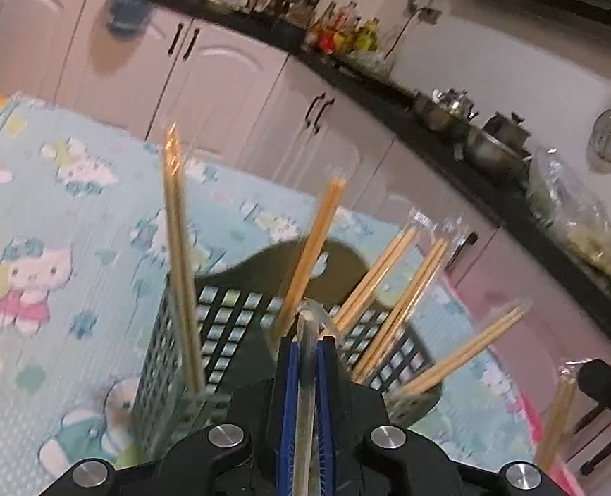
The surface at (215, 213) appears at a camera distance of 22 inches.
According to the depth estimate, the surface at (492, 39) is 57 inches from the camera.
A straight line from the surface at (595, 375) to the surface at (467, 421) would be 11 inches long.
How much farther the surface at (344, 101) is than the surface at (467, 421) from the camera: 32 inches.
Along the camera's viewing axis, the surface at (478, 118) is 57 inches out.
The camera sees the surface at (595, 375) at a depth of 7 inches.
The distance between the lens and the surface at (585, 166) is 43 inches.
